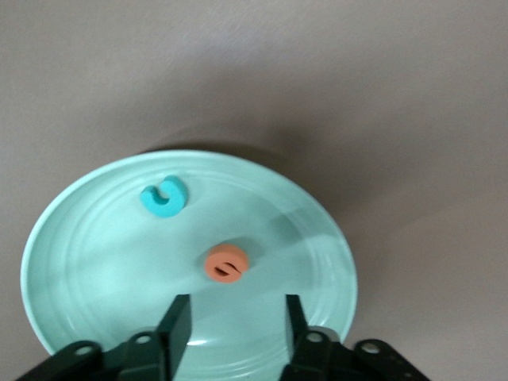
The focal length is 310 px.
Distance the end effector must still advance to come level with the pale mint-green round plate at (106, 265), in centimetres? about 3.0 cm
What left-right shift would put the TCP in line with the pale mint-green round plate, in centimetres? left by 8.4 cm
need the TCP aimed at the pale mint-green round plate, camera frame up or down? up
